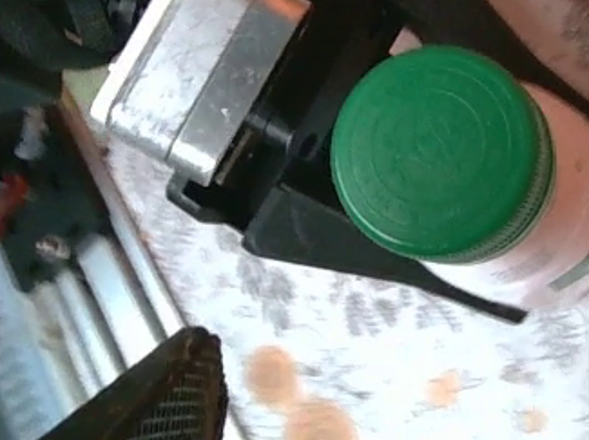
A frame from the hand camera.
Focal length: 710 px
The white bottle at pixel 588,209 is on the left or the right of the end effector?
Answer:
right
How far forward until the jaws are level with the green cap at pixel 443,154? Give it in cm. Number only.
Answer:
4
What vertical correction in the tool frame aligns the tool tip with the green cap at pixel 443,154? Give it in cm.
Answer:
up: 1
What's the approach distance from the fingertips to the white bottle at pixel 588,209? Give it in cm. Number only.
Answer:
6
